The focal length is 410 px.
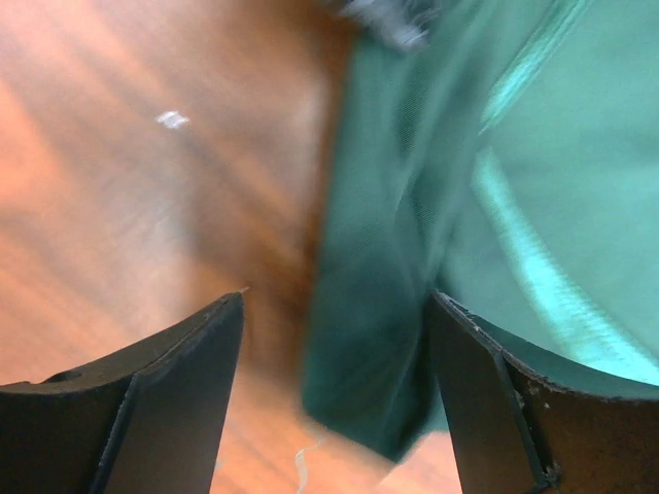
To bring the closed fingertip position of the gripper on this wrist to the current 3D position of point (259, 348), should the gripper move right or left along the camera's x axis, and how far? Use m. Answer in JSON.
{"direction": "left", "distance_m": 0.031}

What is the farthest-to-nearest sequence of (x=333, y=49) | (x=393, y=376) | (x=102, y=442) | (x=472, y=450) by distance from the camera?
(x=393, y=376) > (x=333, y=49) > (x=472, y=450) > (x=102, y=442)

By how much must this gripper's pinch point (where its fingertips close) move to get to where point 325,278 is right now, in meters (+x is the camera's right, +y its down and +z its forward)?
(-0.003, -0.008, 0.011)

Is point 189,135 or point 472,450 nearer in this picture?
point 472,450

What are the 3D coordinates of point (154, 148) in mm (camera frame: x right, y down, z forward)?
(-65, -37, 142)

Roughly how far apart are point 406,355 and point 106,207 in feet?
0.42

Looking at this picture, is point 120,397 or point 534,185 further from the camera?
point 534,185

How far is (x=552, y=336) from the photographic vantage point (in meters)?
0.18

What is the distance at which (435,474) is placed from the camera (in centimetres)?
19.6

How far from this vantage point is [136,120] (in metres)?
0.14

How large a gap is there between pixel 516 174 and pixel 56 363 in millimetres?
196

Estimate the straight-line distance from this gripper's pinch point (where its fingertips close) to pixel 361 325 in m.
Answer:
0.02

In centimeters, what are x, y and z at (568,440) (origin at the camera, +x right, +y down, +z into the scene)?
(3.5, 2.8, 6.0)

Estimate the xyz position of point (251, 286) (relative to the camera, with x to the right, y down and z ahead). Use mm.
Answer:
(-34, 13, 160)

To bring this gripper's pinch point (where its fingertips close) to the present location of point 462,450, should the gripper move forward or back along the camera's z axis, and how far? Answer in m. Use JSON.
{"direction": "back", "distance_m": 0.039}

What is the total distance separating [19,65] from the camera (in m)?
0.13

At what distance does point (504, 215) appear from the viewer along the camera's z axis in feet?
0.54

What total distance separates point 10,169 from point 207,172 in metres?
0.07

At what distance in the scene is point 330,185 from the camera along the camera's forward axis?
0.15 meters

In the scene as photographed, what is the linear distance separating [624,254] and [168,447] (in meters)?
0.19

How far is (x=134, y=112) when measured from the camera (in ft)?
0.46

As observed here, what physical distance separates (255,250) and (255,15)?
8.2 centimetres

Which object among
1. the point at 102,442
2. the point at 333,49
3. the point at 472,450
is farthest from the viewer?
the point at 333,49

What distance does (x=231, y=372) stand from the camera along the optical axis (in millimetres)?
136

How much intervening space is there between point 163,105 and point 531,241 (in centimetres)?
15.1

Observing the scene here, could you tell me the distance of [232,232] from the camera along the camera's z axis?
0.15m
